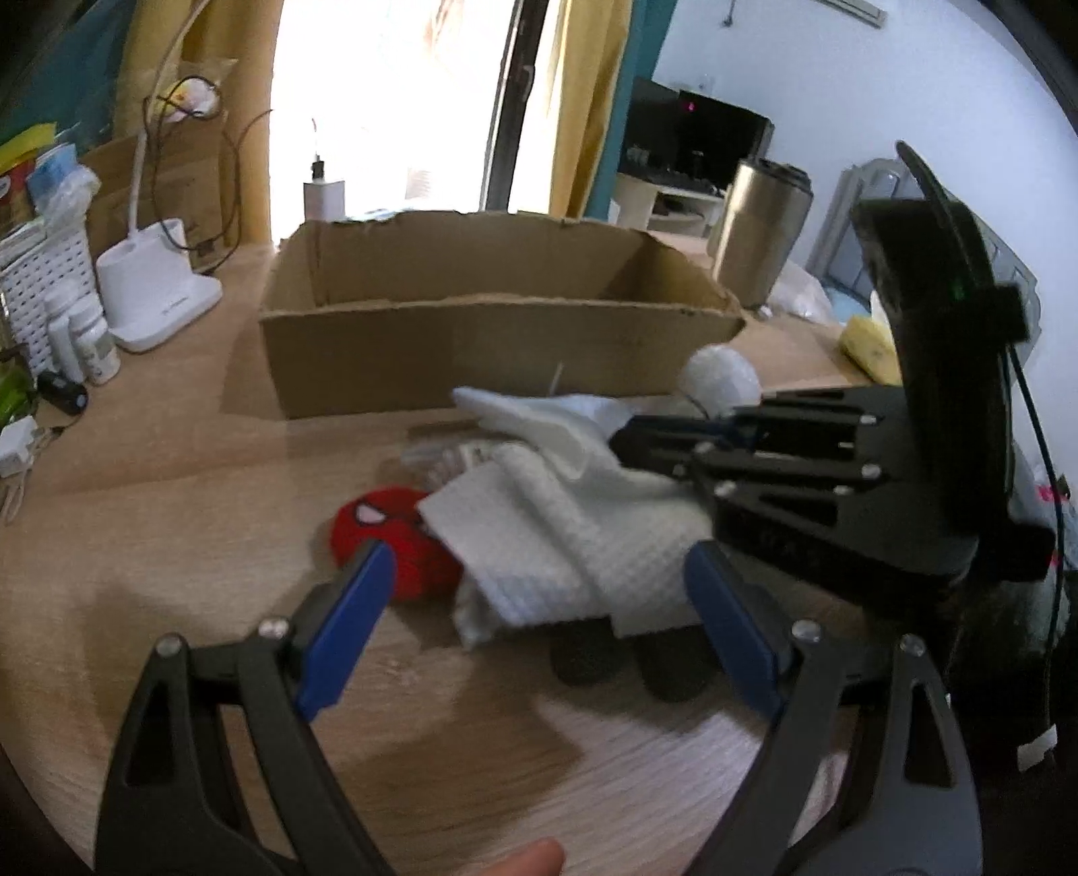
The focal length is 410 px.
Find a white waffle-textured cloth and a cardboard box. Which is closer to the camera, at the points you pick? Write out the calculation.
White waffle-textured cloth: pixel (559, 534), depth ≈ 11.6 cm
Cardboard box: pixel (405, 308), depth ≈ 15.4 cm
Comparison: 11.6 < 15.4
Closer to the camera: white waffle-textured cloth
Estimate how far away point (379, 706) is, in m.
0.109
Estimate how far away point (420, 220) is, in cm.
23.9
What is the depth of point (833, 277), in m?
1.580
